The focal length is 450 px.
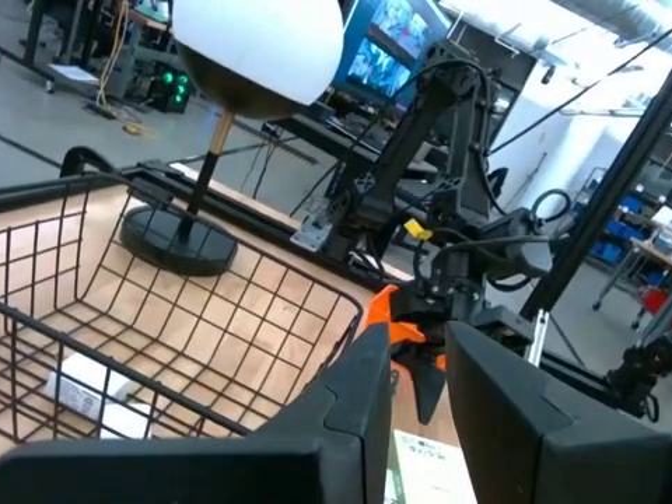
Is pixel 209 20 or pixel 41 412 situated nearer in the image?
pixel 41 412

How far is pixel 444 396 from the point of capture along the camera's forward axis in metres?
0.587

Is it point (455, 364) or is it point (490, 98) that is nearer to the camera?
point (455, 364)

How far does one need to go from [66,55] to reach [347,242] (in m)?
4.288

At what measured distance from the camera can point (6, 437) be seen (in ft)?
1.046

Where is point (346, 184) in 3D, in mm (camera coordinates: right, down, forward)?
(20, -118, 793)

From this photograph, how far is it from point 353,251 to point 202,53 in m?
0.442

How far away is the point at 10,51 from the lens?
412.7 centimetres

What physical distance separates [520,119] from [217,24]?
16.738 ft

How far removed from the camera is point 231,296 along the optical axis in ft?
1.951

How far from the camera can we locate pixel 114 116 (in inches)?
149.96

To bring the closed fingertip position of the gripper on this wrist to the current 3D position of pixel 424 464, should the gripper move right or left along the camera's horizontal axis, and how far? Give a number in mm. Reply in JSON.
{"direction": "right", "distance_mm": 63}

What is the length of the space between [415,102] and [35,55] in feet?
14.166

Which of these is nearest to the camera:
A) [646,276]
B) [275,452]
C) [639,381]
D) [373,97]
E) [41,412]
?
[275,452]

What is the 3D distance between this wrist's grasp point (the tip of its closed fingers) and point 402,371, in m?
0.505

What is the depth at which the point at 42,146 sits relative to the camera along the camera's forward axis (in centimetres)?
274.1

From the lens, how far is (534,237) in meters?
0.470

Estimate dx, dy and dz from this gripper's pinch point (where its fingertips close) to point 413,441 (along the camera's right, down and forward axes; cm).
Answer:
(5.7, 16.4, 32.3)

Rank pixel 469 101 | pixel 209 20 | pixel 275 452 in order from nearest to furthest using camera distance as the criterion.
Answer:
pixel 275 452, pixel 209 20, pixel 469 101

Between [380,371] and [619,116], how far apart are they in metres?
5.051

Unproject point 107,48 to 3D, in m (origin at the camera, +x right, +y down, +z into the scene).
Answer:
(-1.992, -1.782, 4.119)

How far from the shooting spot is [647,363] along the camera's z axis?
2.441 feet

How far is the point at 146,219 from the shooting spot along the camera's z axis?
62.2 centimetres

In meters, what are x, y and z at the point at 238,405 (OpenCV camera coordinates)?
(-0.090, 0.144, 0.432)

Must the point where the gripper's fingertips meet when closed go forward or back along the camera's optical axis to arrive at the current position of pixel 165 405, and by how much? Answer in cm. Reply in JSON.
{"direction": "forward", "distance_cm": 28.6}

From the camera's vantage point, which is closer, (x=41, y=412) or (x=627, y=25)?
(x=41, y=412)

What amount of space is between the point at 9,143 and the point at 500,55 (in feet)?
14.848
